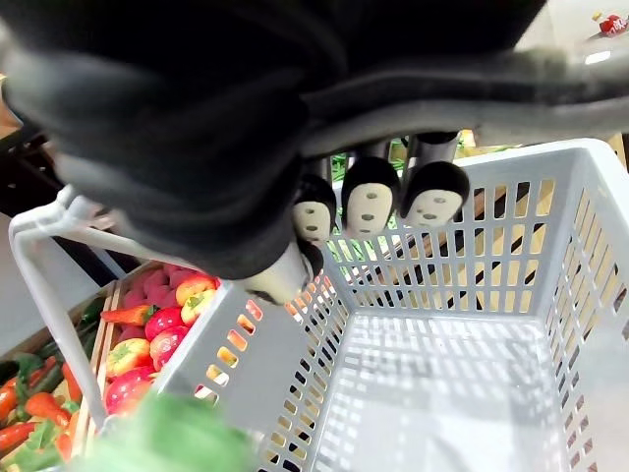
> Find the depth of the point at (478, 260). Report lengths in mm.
about 282 mm
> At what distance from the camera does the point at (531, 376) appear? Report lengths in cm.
about 27.5 cm
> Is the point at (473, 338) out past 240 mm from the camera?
yep
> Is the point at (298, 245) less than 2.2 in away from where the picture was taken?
nope
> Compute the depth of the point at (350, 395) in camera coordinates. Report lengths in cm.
about 32.7 cm
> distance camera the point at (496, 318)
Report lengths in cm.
about 32.1 cm
